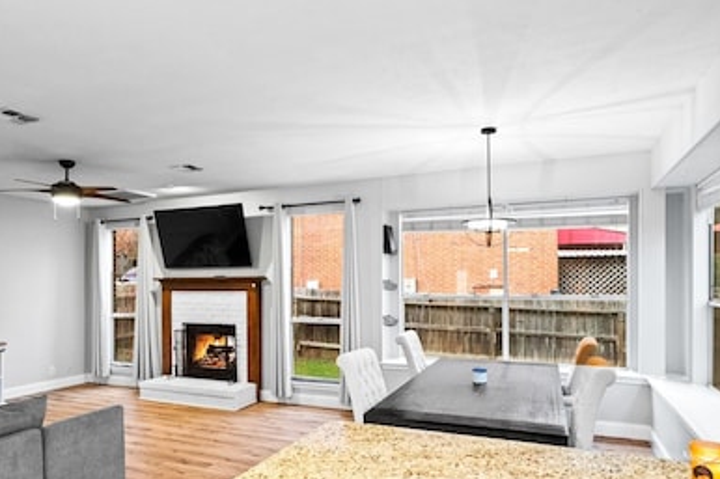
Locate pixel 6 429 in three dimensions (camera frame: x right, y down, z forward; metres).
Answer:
(-1.89, 1.02, 2.68)

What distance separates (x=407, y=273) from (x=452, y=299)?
566 millimetres

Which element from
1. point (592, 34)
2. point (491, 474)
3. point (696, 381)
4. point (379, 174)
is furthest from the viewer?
point (379, 174)

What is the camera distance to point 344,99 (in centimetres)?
349

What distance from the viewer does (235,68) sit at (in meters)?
2.94

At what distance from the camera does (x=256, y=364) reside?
6412 mm

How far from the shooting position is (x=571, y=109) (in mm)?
3797

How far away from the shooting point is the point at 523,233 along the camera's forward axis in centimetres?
573

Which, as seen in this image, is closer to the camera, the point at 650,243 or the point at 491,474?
the point at 491,474

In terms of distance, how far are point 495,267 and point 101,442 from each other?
4.09 m

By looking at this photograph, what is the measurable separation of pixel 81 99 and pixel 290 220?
3.51 m

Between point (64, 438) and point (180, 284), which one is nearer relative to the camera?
point (64, 438)

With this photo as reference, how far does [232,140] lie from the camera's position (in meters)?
4.39

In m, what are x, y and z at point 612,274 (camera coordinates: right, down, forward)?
(2.35, 0.36, 5.39)

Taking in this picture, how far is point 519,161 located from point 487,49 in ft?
9.02

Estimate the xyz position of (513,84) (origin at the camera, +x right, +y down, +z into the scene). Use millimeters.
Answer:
(857, -865, 3310)

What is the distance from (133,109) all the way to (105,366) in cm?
507

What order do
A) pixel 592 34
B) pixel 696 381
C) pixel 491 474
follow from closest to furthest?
pixel 491 474 < pixel 592 34 < pixel 696 381

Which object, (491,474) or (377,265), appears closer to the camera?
(491,474)

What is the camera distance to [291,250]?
6.64 meters

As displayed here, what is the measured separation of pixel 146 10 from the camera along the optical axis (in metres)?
2.29

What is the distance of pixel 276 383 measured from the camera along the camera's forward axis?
20.7 ft

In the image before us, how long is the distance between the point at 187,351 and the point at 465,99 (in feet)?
16.1
